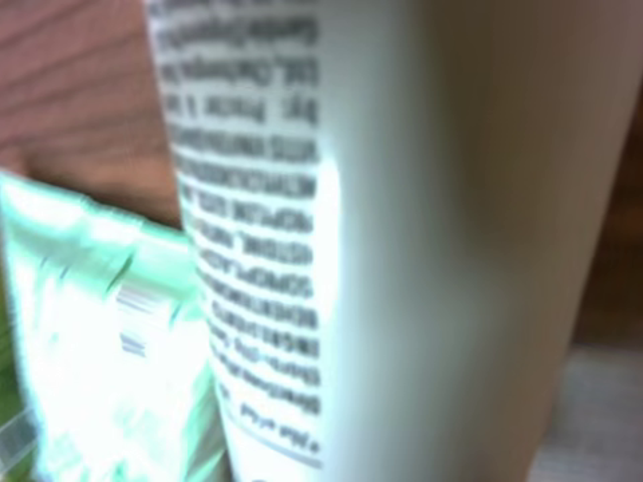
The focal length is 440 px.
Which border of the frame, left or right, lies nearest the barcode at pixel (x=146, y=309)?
left
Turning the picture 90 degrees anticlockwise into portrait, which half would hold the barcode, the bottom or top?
bottom
